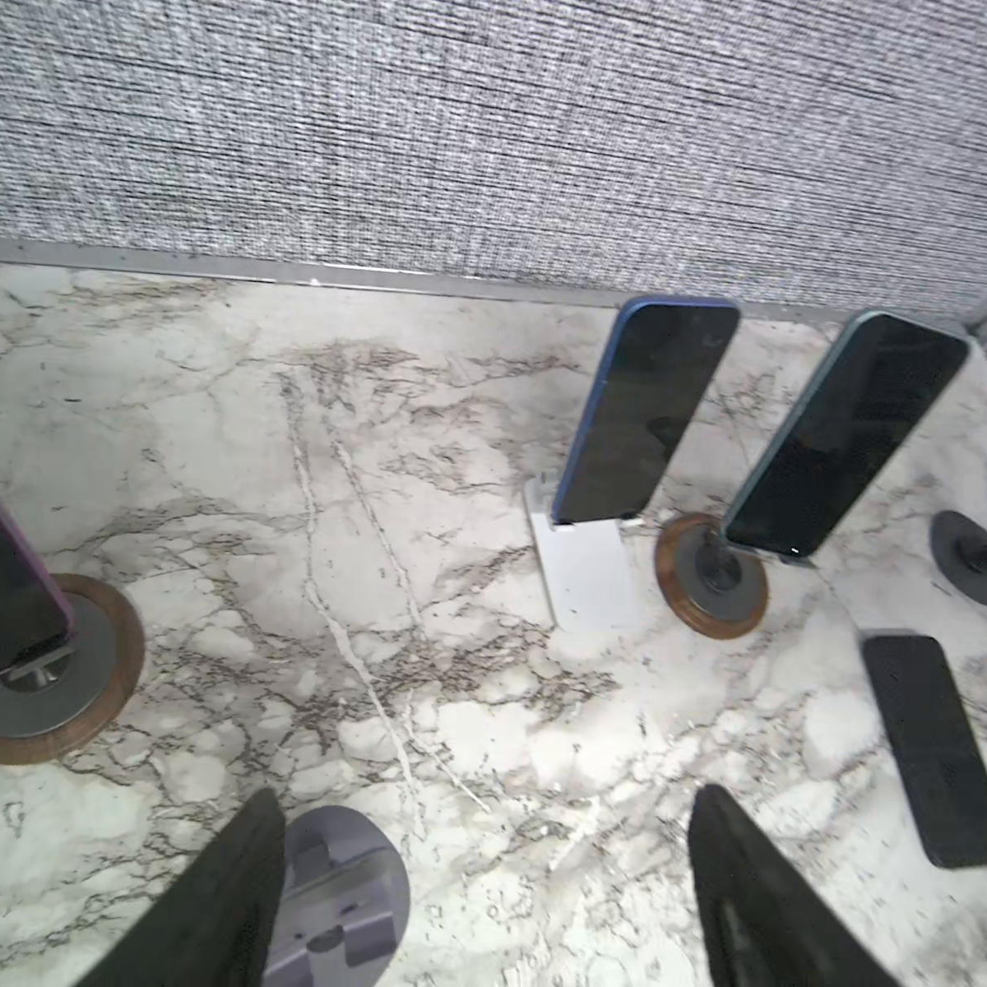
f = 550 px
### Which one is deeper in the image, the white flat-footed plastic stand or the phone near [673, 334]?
white flat-footed plastic stand

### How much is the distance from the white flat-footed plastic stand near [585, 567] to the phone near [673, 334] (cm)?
16.8

